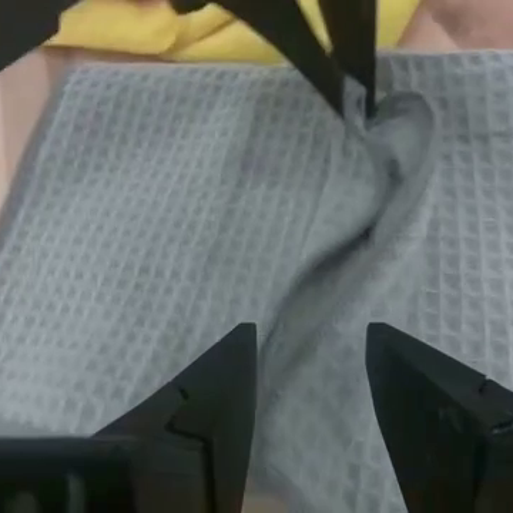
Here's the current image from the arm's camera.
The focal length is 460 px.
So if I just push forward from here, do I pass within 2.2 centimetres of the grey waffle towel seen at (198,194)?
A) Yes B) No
B
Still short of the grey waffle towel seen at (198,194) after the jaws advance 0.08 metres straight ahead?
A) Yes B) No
A
